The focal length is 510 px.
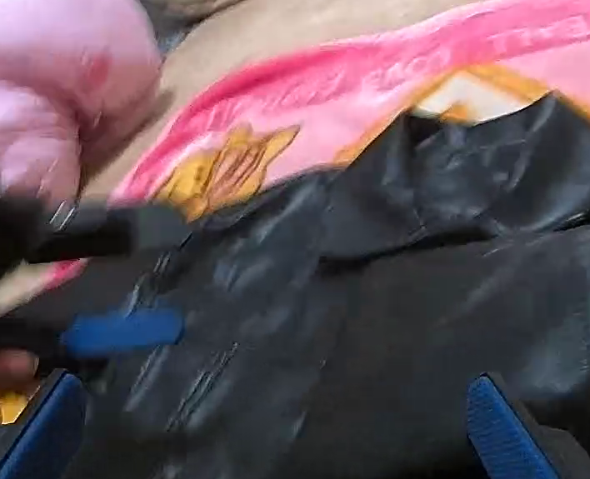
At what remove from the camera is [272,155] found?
54.3 centimetres

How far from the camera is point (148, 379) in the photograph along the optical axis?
0.33m

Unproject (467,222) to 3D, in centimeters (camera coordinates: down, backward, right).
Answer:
(-1.0, -29.5, 10.4)

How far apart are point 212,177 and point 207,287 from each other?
22.8cm

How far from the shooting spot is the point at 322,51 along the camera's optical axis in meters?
0.71

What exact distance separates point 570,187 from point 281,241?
206mm

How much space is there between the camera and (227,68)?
104.4 centimetres

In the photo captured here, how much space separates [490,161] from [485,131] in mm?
46

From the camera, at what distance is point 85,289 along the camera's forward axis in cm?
46.4

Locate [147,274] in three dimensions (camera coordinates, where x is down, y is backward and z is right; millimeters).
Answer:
(28, -402, -120)

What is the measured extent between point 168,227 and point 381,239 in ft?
0.62

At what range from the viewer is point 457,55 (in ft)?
1.73

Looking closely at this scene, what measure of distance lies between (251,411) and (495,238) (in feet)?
0.54

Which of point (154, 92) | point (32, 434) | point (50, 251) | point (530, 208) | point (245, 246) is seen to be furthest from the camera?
point (154, 92)

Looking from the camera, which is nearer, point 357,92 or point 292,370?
point 292,370

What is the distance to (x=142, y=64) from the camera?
0.93 meters

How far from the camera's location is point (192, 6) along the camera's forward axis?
198.3 centimetres

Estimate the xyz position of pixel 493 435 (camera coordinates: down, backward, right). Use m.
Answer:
(0.043, -0.100, 0.044)

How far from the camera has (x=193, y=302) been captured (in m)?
0.37

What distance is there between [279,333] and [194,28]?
1.77 meters

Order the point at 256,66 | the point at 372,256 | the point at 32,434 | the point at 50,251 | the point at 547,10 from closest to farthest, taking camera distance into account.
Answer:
the point at 32,434 < the point at 50,251 < the point at 372,256 < the point at 547,10 < the point at 256,66

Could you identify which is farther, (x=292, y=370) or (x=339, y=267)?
(x=339, y=267)

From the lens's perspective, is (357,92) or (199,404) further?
(357,92)
